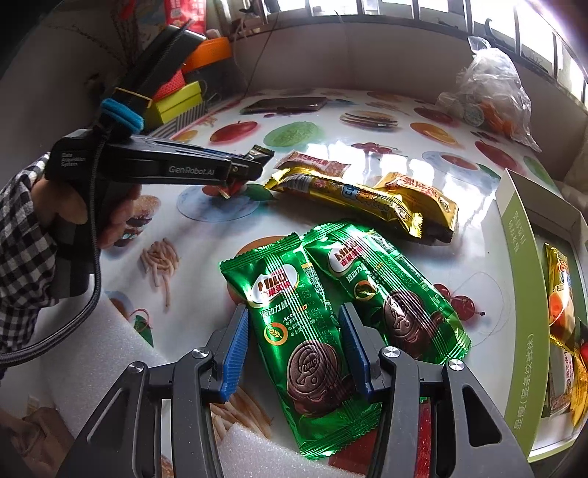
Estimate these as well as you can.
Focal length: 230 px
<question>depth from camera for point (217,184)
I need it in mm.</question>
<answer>That's 141 millimeters.</answer>
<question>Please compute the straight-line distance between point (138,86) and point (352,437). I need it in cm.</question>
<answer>About 21.4 centimeters, straight-line.</answer>
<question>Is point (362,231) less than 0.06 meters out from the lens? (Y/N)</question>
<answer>N</answer>
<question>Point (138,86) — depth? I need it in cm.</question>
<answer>Around 7.8 centimeters.</answer>
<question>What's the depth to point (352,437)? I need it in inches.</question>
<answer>Looks like 3.1 inches.</answer>
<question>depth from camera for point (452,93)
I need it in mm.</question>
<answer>That's 289 millimeters.</answer>
